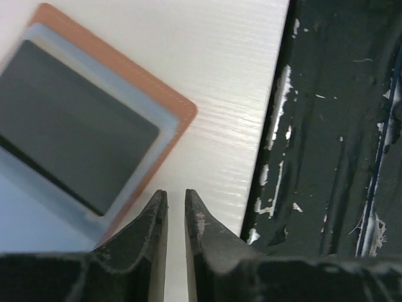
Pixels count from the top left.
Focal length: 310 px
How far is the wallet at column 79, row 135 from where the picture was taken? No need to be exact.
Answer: 15 cm
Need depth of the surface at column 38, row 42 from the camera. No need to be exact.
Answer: 16 cm
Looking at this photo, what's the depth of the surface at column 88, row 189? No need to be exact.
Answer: 15 cm
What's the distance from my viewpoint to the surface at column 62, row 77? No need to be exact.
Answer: 16 cm
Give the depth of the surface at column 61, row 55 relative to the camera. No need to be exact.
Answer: 16 cm
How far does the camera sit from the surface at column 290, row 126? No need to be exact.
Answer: 17 cm
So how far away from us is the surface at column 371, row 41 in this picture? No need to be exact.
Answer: 18 cm
